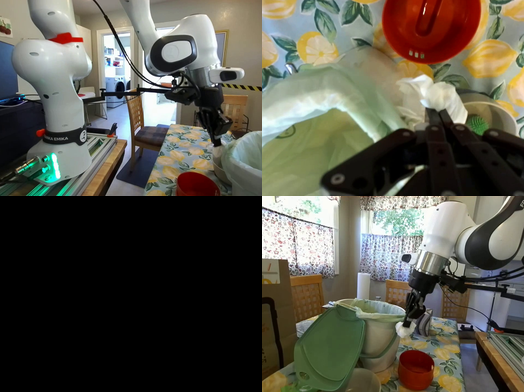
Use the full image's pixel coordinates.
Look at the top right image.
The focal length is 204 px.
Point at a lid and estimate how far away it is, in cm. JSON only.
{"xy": [452, 26], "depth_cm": 30.9}
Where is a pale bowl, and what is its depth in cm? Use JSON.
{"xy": [508, 121], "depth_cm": 35.1}
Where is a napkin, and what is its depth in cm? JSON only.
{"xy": [442, 97], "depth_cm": 16.3}
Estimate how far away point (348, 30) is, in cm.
34.1
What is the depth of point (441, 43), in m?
0.315
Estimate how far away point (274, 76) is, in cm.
40.4
